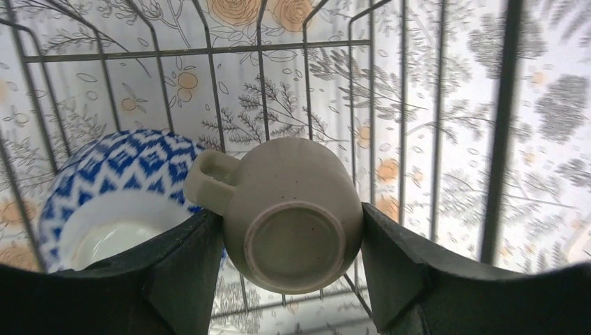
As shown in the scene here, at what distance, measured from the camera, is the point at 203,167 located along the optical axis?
0.124 m

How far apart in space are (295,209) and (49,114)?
188 millimetres

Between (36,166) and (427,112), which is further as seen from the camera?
(427,112)

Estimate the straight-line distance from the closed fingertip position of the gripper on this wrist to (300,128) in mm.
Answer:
94

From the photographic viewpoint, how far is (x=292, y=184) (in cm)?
11.2

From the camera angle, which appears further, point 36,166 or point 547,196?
point 547,196

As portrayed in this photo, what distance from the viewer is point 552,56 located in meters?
0.258

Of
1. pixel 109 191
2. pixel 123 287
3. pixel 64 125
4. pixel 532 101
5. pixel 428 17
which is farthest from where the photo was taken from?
pixel 532 101

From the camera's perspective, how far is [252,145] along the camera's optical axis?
225 mm

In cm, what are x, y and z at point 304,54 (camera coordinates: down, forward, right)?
(-8.3, 21.6, 0.6)

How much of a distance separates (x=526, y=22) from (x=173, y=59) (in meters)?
0.281

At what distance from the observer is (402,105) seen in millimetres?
241

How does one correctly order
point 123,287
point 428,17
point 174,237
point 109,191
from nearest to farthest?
point 123,287, point 174,237, point 109,191, point 428,17

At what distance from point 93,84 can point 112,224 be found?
108mm

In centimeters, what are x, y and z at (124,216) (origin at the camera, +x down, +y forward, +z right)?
(2.2, 14.1, -8.2)

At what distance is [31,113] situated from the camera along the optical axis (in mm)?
191

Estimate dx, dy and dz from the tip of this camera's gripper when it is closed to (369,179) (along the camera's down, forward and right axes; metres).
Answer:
(-0.011, 0.102, 0.062)

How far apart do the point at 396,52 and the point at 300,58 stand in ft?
0.249

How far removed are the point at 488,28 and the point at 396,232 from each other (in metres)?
0.230

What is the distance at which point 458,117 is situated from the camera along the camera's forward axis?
0.833ft

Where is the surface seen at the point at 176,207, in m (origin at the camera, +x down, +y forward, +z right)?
(0.019, 0.150, -0.060)

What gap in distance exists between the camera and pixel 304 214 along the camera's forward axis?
11.0cm

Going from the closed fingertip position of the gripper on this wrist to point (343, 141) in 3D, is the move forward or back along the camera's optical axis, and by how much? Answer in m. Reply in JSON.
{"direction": "forward", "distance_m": 0.089}

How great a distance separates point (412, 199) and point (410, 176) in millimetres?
21

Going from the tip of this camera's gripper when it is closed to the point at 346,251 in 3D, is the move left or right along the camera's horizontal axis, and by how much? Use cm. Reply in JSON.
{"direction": "right", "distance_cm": 2.1}

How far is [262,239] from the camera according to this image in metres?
0.113

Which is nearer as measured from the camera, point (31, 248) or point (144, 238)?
point (144, 238)
